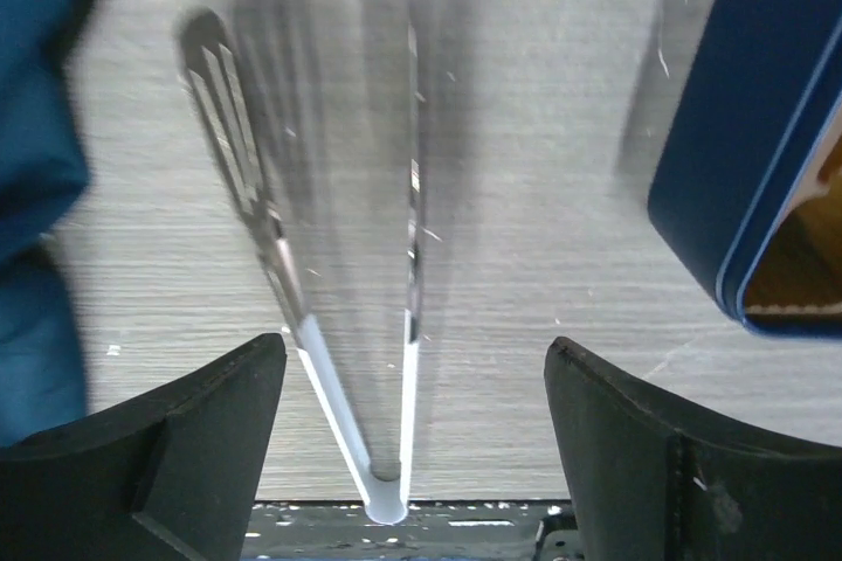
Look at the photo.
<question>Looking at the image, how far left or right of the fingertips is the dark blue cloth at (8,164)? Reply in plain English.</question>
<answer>Should be 12.9 cm to the left.</answer>
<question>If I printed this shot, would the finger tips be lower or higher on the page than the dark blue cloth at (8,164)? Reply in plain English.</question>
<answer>The finger tips are lower in the shot.</answer>
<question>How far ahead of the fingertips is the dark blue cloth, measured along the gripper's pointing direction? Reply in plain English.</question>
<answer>It's 5.2 cm.</answer>
